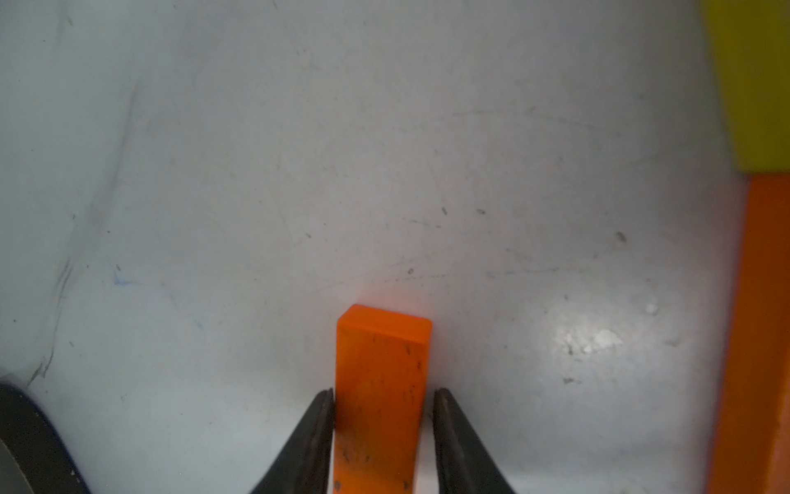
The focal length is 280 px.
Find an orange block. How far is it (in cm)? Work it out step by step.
Position in the image: (382, 340)
Edges: (336, 398), (422, 406)
Apparent size = √((422 − 336)² + (406 − 398)²) = 86 px
Real size ≈ 2.7 cm
Distance from the camera = focal length × real size / apparent size = 280 × 2.7 / 86 = 8.8 cm
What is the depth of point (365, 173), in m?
0.089
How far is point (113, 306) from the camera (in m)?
0.139
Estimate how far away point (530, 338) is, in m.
0.083
